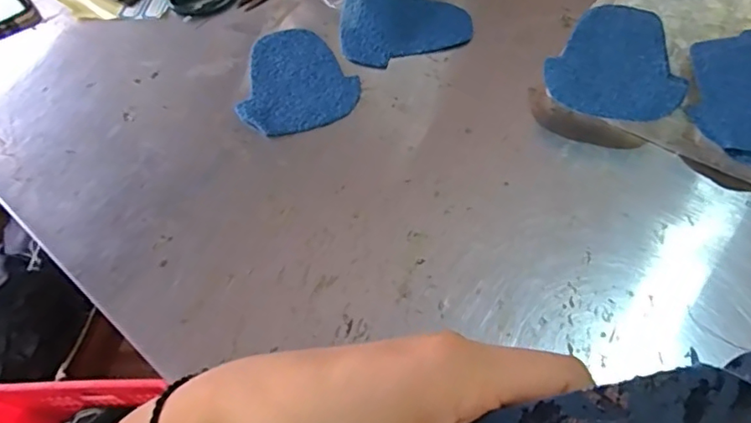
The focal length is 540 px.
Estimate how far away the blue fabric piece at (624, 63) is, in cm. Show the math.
Opposite edges: (543, 81), (687, 81)
Actual span: about 14.5 cm
Apparent span = 687 - 543 = 144 px
Depth = focal length * actual span / apparent span = 540 * 14.5 / 144 = 54.4 cm
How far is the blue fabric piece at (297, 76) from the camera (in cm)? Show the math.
Opposite edges: (237, 103), (357, 102)
Actual span: about 13.3 cm
Apparent span = sqrt((357 - 237)^2 + (103 - 102)^2) = 120 px
Depth = focal length * actual span / apparent span = 540 * 13.3 / 120 = 59.9 cm
